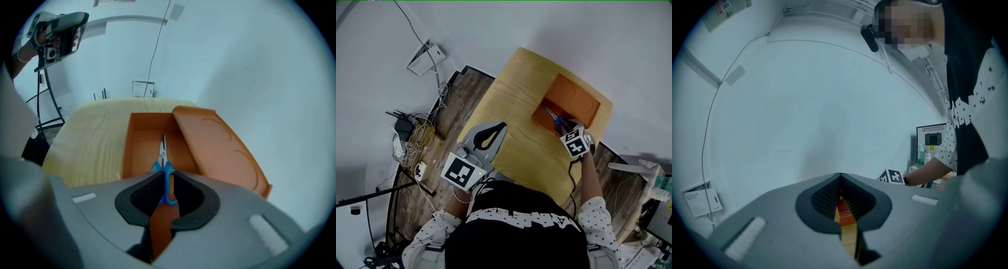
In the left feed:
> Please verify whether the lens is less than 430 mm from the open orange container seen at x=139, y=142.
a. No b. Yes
b
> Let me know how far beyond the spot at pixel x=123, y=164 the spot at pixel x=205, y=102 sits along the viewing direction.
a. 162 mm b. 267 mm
b
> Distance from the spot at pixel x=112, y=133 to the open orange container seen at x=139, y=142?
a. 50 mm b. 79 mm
b
